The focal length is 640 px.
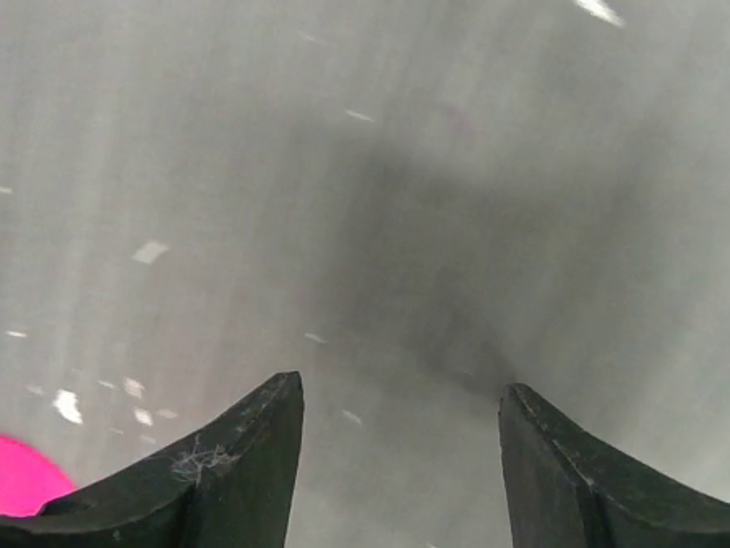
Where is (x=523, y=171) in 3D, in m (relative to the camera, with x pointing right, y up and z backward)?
(0.034, 0.022, -0.135)

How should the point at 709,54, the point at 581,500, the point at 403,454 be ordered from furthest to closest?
the point at 403,454 > the point at 709,54 > the point at 581,500

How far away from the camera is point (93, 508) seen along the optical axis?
0.072 m

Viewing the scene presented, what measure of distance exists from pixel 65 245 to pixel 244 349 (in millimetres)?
60

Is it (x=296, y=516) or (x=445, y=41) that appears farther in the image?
(x=296, y=516)

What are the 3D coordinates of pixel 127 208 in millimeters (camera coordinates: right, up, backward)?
(-62, 17, -173)

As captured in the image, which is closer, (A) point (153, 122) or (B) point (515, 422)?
(B) point (515, 422)

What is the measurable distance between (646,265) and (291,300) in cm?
8.5

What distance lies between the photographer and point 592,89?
12.6cm

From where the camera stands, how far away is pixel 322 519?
177 millimetres

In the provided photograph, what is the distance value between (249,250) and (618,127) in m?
0.091

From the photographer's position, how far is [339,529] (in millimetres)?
176

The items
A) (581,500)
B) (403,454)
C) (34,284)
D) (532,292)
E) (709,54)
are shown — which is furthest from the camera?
(34,284)

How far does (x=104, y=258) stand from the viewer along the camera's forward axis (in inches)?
7.08

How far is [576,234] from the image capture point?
0.134 metres

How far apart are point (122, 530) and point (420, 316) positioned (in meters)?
0.101

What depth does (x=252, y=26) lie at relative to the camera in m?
0.149

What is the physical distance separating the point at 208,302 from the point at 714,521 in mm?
135

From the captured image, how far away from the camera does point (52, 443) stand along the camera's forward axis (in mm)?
207

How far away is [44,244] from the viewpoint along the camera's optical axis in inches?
7.32

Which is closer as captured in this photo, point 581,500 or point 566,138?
point 581,500

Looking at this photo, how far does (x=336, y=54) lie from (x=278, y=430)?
82mm

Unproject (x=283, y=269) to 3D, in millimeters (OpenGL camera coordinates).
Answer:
(-20, 1, -161)
